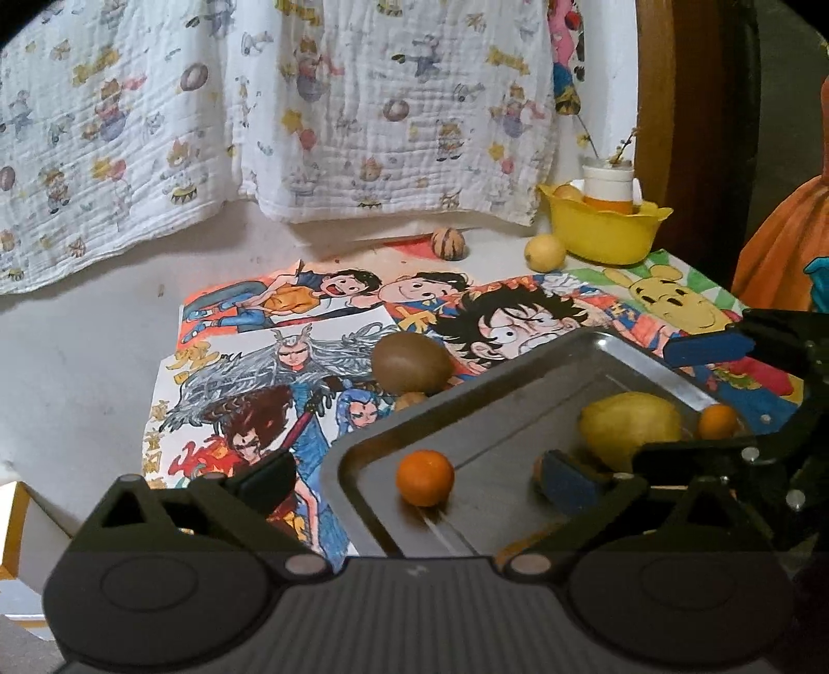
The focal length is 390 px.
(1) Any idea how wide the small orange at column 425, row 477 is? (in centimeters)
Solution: About 3.2 centimeters.
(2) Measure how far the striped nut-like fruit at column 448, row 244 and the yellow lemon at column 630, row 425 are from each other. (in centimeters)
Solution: About 39.9 centimeters.
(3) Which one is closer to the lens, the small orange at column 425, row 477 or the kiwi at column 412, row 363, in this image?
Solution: The small orange.
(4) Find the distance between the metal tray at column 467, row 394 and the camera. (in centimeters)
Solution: About 28.4 centimeters.
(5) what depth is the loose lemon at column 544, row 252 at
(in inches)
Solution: About 19.5 inches.
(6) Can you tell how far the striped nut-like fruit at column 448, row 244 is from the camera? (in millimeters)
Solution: About 540 millimeters.
